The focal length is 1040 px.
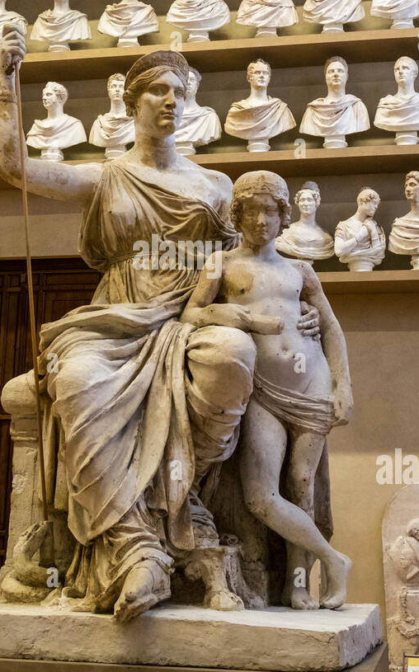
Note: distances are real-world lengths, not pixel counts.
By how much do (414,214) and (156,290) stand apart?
4.16 meters

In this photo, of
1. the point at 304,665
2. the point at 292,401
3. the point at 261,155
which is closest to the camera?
the point at 304,665

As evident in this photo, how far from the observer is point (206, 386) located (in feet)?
9.71

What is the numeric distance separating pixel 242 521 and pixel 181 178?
119cm

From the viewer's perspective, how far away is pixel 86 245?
359cm

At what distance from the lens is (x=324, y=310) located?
11.1 ft

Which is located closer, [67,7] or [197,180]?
[197,180]

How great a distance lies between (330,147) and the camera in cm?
743

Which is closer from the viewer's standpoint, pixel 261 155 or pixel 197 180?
pixel 197 180

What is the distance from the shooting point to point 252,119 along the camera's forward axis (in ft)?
24.8

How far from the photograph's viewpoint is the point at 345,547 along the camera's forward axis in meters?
7.18

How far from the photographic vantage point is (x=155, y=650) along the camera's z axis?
9.01 feet

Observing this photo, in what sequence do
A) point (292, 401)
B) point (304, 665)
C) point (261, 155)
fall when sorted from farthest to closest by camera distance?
point (261, 155) > point (292, 401) > point (304, 665)

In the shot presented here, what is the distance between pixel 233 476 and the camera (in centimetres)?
328

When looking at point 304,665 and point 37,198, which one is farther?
point 37,198

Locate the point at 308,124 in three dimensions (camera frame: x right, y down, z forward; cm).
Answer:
(72, -153, 755)

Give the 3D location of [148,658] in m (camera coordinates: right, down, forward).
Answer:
(-0.16, 0.84, 2.74)

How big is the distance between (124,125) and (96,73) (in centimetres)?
96

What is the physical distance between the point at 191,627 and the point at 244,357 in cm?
73

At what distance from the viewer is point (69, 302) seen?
8.11m

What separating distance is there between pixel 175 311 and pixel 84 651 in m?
1.09

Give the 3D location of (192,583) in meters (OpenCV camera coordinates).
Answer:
(-0.05, 0.72, 3.06)

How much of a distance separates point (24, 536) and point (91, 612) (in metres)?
0.48
